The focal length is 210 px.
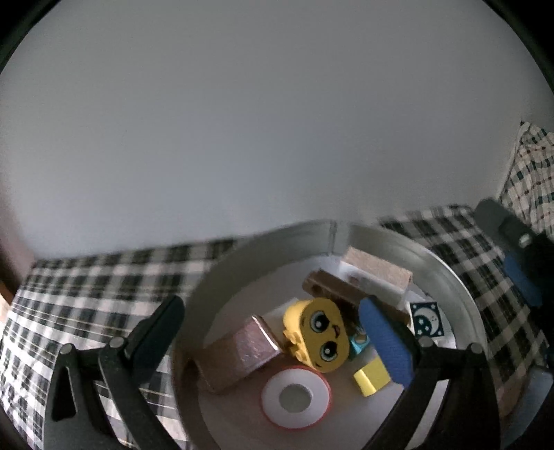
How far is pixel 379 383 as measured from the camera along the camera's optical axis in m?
0.121

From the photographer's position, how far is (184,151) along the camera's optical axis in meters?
0.241

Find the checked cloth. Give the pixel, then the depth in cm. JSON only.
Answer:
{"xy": [97, 277], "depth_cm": 27.8}

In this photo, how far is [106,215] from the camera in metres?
0.280

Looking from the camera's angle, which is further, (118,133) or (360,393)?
(118,133)

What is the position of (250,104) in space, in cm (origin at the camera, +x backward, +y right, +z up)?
(-21.3, -2.3, 15.7)

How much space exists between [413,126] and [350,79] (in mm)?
128

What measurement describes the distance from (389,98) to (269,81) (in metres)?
0.165

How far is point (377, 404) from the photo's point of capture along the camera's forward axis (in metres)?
0.125

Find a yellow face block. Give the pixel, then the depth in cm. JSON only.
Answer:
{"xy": [320, 334], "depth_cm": 14.7}

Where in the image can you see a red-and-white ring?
(296, 396)

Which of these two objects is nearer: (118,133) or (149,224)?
(118,133)

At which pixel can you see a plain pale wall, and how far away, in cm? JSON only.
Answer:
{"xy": [242, 121], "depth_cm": 22.6}

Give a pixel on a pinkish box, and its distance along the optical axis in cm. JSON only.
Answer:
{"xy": [242, 353], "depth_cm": 15.6}

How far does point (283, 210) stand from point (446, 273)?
23.6 centimetres

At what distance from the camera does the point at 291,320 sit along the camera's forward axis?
15.5cm

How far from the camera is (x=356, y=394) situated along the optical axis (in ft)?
0.452

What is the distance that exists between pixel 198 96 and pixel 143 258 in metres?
0.265

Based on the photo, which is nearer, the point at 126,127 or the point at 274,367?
the point at 274,367

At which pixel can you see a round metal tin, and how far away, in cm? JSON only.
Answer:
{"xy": [447, 273], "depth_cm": 15.8}

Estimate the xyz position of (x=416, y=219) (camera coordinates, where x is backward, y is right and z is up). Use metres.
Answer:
(-0.329, 0.272, 0.034)

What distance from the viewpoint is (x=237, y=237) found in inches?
13.14

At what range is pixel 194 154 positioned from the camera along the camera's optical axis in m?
0.246
